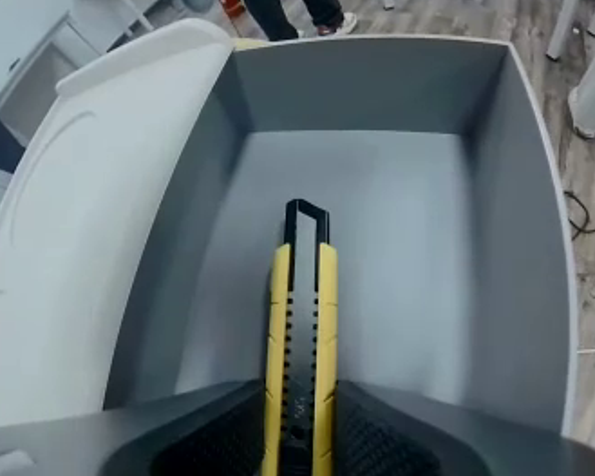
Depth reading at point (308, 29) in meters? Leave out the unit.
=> 1.27
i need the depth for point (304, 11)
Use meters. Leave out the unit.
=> 1.36
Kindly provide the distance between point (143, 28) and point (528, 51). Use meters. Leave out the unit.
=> 3.09
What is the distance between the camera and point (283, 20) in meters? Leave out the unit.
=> 1.08
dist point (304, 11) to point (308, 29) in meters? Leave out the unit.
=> 0.23
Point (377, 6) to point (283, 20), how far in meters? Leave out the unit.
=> 0.55
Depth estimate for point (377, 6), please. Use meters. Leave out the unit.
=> 1.19
